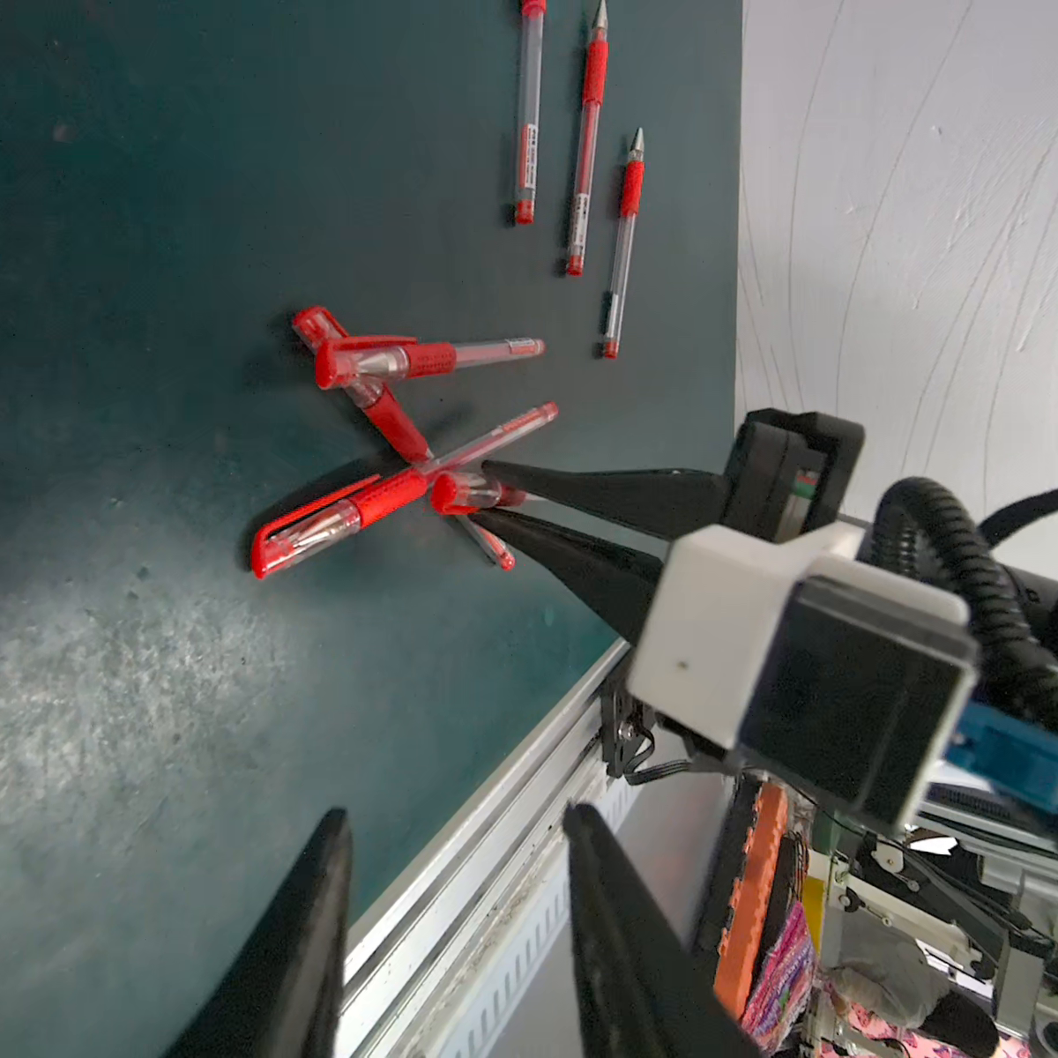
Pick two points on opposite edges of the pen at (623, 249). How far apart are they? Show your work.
Actual span ~ 13.7 cm
Opposite edges: (609, 358), (639, 129)
Span in the image = sqrt((639 - 609)**2 + (358 - 129)**2) = 231 px
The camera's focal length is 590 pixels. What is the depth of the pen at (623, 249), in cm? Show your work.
Depth = focal length * actual span / span in the image = 590 * 13.7 / 231 = 35.0 cm
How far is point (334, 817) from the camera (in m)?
0.092
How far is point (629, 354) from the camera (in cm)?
39.4
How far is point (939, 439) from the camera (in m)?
0.580
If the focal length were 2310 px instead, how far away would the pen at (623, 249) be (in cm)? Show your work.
Depth = focal length * actual span / span in the image = 2310 * 13.7 / 231 = 137.0 cm
